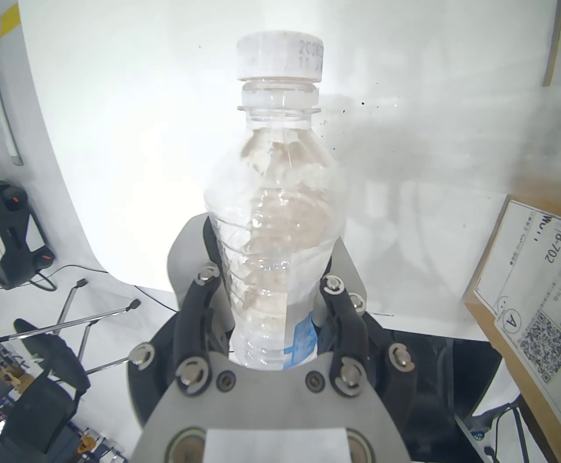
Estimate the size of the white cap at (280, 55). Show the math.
Actual size ~ 3.1 cm
Edge pixels: (237, 54), (322, 57)
Size in pixels = sqrt((322 - 237)**2 + (57 - 54)**2) = 85 px
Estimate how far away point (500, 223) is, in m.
0.141
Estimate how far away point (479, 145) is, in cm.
12.6
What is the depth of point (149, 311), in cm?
133.7
